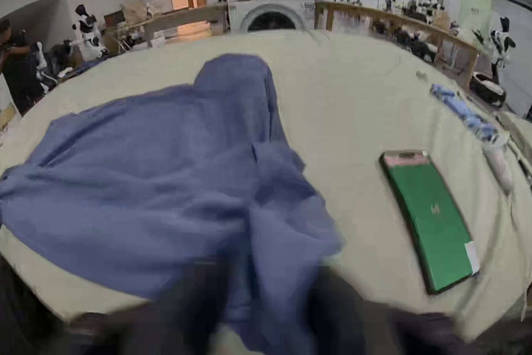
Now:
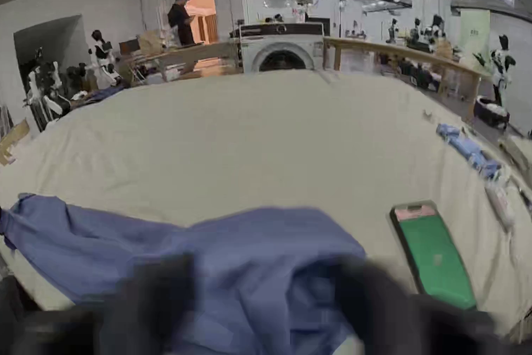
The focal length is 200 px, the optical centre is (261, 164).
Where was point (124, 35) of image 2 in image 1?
[109, 8]
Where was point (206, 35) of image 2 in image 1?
[195, 2]
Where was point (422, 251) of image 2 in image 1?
[417, 202]
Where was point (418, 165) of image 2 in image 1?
[410, 119]
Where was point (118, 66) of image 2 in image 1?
[103, 38]
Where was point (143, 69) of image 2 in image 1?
[129, 39]
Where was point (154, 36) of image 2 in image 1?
[139, 5]
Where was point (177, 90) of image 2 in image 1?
[162, 53]
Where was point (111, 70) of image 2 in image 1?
[96, 43]
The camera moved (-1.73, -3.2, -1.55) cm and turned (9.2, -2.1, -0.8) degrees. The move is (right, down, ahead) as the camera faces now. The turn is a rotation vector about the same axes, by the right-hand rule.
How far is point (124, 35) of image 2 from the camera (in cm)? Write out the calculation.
In image 1: (109, 8)
Lens distortion: too large to triangulate
Estimated depth ~ 393.5 cm
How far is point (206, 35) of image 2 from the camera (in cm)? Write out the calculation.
In image 1: (195, 2)
Lens distortion: too large to triangulate
Estimated depth ~ 539.3 cm
